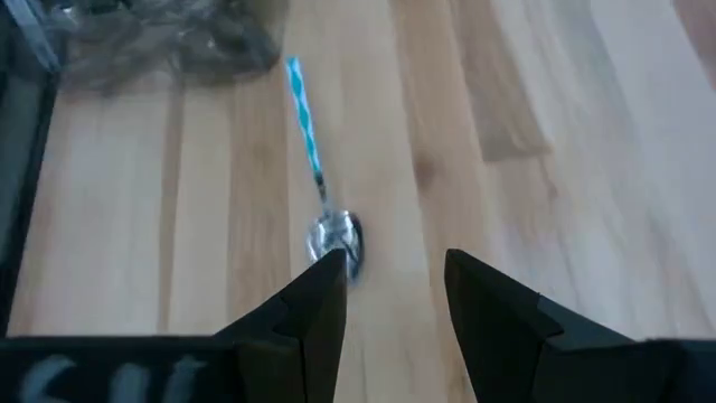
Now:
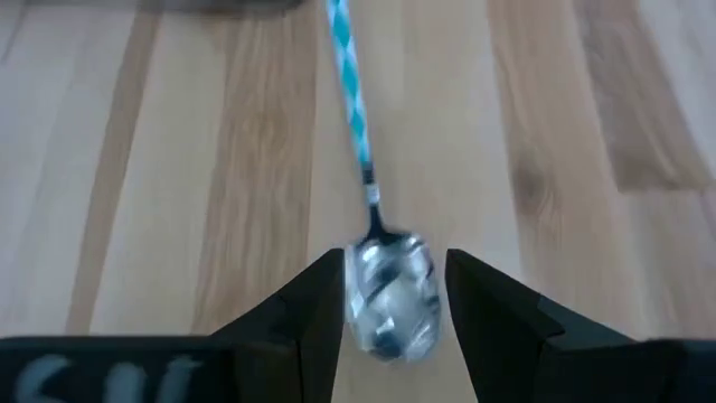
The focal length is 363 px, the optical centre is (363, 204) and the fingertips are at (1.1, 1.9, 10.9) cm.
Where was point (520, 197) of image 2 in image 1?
[420, 180]
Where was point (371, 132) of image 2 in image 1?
[320, 150]
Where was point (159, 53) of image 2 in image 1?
[187, 120]
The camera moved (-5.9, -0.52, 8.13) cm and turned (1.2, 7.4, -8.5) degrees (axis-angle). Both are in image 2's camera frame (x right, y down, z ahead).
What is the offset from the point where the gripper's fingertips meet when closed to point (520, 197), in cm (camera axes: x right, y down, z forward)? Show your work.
Match in image 1: (420, 180)
Lens distortion: small
Corrected for the turn = (420, 180) rotated by (-1.2, -7.4, 8.5) degrees = (375, 193)
Parallax in x = 375 - 520 = -145 px
Pixels from centre = 375 - 363 = 12 px
Depth = (focal length * move right - pixels from centre * move ahead) / parallax = (363 * (-5.9) - 12 * 8.13) / (-145) = (-2141.7 - 97.56) / (-145) = -2239.26 / (-145) = 15.4 cm
Right of the camera = (x - centre x) * depth / focal length = (520 - 363) * 15.4 / 363 = 6.7 cm
Down from the camera = (y - centre y) * depth / focal length = (197 - 204) * 15.4 / 363 = -0.3 cm
Offset = (right, down, depth) - fingertips = (6.7, -0.3, 15.4) - (1.1, 1.9, 10.9) = (5.6, -2.2, 4.5) cm
Between the fingers? no
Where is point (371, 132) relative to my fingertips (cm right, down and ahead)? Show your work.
Match in image 1: (320, 150)
Lens distortion: small
Corrected for the turn = (320, 150) rotated by (-1.2, -7.4, 8.5) degrees = (280, 147)
Parallax in x = 280 - 371 = -91 px
Pixels from centre = 280 - 363 = -83 px
Depth = (focal length * move right - pixels from centre * move ahead) / parallax = (363 * (-5.9) - (-83) * 8.13) / (-91) = (-2141.7 - (-674.79)) / (-91) = -1466.91 / (-91) = 16.1 cm
Right of the camera = (x - centre x) * depth / focal length = (371 - 363) * 16.1 / 363 = 0.4 cm
Down from the camera = (y - centre y) * depth / focal length = (132 - 204) * 16.1 / 363 = -3.2 cm
Offset = (right, down, depth) - fingertips = (0.4, -3.2, 16.1) - (1.1, 1.9, 10.9) = (-0.7, -5.1, 5.2) cm
Between the fingers? no
